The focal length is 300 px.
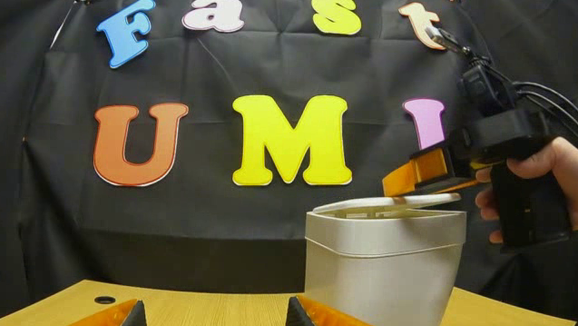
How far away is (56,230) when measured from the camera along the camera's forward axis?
2.066ft

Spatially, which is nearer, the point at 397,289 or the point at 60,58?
the point at 397,289

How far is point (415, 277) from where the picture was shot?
0.292m

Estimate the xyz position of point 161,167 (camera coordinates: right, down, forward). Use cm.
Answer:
(-35.3, 1.1, 74.7)

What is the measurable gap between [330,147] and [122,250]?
673 millimetres

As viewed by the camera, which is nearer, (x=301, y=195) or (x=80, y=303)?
(x=80, y=303)

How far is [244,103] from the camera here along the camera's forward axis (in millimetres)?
837

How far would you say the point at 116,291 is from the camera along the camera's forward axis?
0.554 metres

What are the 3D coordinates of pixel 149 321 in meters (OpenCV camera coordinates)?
(-0.259, 0.358, 0.444)

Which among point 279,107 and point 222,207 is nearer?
point 222,207

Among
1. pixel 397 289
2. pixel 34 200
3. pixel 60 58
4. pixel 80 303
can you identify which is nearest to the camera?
pixel 397 289

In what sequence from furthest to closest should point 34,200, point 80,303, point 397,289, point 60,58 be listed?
point 60,58
point 34,200
point 80,303
point 397,289

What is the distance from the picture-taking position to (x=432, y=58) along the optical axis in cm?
97.7

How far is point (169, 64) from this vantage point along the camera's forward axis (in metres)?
0.849

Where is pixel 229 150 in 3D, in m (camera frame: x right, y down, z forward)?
(-0.165, -0.041, 0.795)

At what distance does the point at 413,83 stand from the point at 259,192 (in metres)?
0.709

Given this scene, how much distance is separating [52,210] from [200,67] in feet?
2.280

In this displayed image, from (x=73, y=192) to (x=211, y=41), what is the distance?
2.332 feet

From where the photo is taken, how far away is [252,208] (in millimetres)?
756

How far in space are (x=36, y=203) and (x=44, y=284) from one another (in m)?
0.300

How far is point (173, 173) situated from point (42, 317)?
1.772ft

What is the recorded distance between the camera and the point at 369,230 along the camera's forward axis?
0.953 feet

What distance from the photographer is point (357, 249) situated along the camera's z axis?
29.0cm
